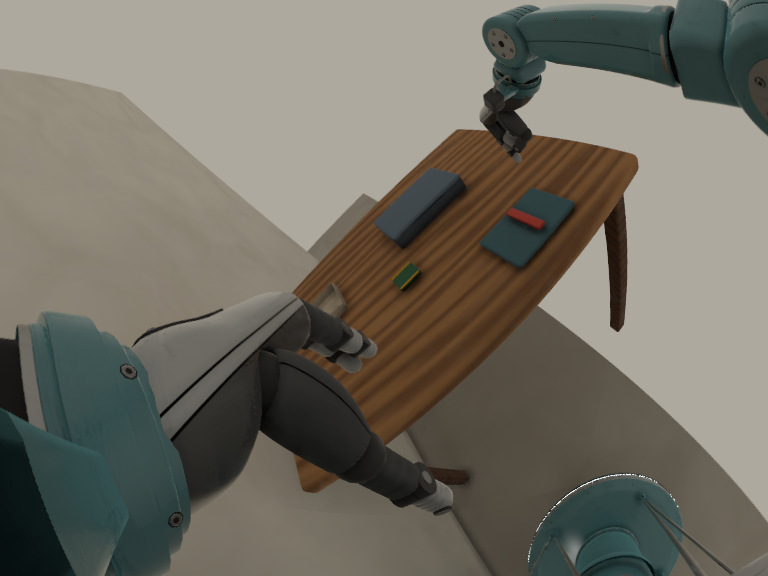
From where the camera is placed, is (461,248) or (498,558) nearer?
(461,248)

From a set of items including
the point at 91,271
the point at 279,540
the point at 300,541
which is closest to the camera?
the point at 279,540

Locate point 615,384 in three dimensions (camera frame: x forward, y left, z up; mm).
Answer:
(791, -861, -359)

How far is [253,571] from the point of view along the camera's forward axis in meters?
0.285

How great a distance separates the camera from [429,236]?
0.685 m

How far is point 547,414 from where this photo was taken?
91.6 centimetres

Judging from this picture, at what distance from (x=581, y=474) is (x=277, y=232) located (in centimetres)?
261.3

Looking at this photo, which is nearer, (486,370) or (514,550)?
(514,550)

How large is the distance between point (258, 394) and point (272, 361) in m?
0.013

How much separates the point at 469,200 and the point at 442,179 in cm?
9.8

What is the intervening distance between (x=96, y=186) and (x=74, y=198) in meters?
0.171

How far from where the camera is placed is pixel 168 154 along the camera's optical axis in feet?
4.765

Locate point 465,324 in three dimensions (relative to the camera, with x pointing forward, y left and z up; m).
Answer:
(0.481, -0.140, -0.063)

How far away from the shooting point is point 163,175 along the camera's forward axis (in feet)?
3.894

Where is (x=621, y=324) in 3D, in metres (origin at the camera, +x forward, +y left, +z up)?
(0.850, -0.920, -0.141)

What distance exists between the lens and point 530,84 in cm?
26.0

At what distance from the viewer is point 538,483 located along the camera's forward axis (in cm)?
77.8

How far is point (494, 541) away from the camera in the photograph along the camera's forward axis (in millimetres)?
725

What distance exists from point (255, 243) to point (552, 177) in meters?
1.667

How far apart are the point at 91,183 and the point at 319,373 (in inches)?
47.63

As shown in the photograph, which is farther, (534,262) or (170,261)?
(170,261)

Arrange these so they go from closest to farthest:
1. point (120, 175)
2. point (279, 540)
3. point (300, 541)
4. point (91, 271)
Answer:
1. point (279, 540)
2. point (300, 541)
3. point (91, 271)
4. point (120, 175)

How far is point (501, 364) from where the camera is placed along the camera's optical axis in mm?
1172
